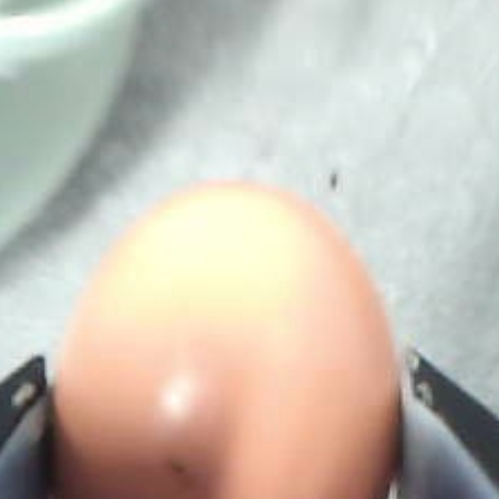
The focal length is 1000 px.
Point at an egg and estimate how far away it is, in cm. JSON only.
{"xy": [223, 370], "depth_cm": 10.5}
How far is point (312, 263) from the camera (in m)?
0.116
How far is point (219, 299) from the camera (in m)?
0.109
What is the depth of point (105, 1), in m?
0.214
